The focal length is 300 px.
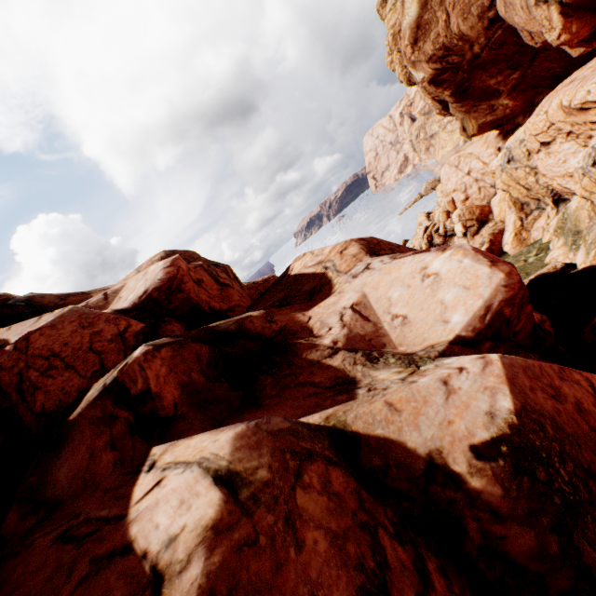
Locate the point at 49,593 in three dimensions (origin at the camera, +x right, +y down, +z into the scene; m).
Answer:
(-3.69, 4.40, 4.43)

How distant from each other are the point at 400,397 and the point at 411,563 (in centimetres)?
296

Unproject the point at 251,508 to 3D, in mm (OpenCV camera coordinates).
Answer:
(-738, 3376, 4770)

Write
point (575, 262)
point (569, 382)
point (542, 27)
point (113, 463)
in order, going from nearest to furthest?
point (569, 382)
point (113, 463)
point (542, 27)
point (575, 262)

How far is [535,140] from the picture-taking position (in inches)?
976

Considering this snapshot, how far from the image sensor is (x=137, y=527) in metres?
4.92

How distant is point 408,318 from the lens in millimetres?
11273

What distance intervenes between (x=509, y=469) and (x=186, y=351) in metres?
9.25

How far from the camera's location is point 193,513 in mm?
4801

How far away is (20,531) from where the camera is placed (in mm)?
6855

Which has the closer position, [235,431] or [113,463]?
[235,431]

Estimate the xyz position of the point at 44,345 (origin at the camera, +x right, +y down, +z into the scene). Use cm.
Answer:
(-976, 184, 1146)

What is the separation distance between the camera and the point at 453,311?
33.7 feet

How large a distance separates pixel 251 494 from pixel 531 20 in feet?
76.8

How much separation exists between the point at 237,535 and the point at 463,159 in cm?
4392

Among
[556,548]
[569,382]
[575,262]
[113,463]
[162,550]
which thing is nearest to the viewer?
[162,550]

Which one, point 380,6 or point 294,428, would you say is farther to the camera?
point 380,6

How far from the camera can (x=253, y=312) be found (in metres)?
14.8

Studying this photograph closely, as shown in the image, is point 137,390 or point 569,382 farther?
point 137,390

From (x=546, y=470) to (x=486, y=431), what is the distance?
991mm

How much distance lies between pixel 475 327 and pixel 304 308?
25.1 feet

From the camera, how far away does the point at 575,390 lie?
6.82 meters

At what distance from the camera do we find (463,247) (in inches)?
469
